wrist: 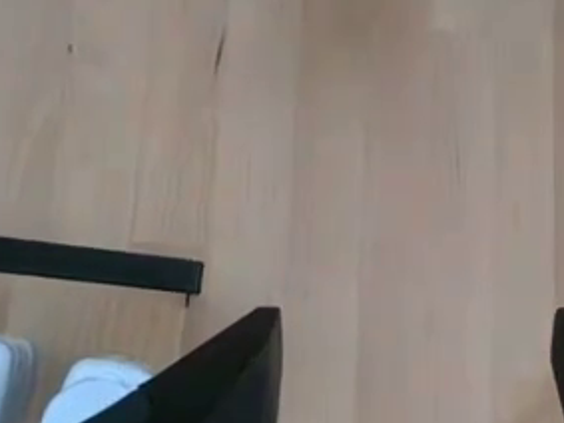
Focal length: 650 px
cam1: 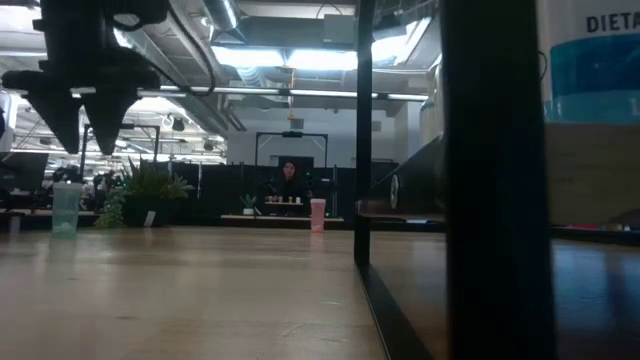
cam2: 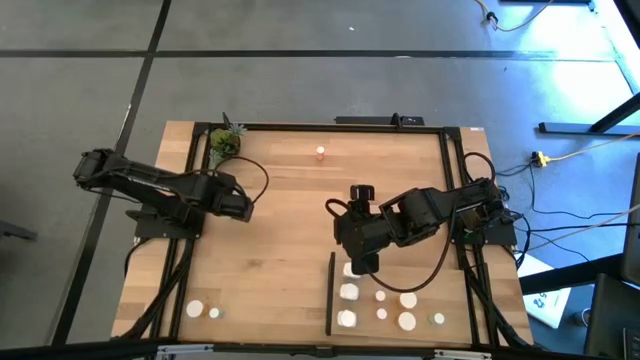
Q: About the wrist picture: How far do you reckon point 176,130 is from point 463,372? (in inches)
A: roughly 9.4 inches
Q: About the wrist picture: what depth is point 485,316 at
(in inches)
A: roughly 16.5 inches
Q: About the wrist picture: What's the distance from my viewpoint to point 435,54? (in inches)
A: roughly 17.6 inches
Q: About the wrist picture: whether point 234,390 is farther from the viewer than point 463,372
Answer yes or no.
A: no
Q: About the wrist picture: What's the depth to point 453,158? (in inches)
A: roughly 17.2 inches
